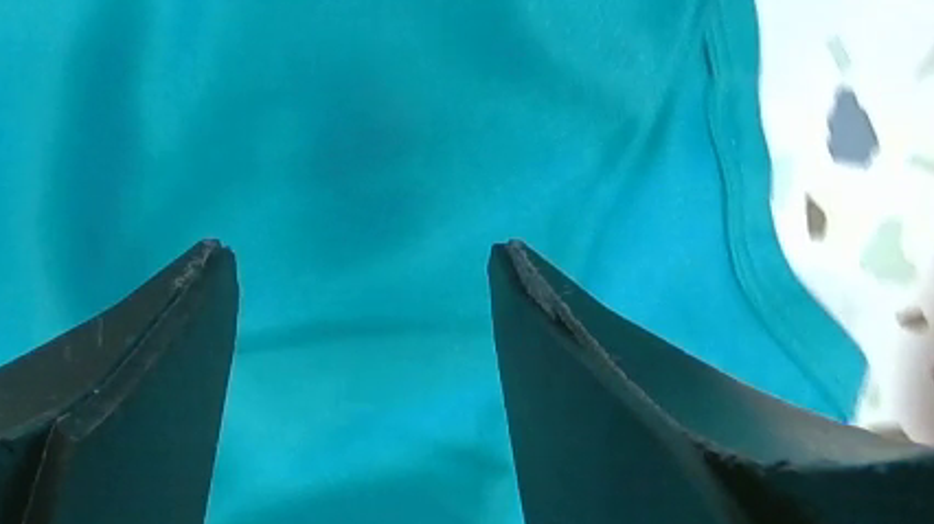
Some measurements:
distance, fingertips to the teal cloth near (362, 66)	1.8 inches
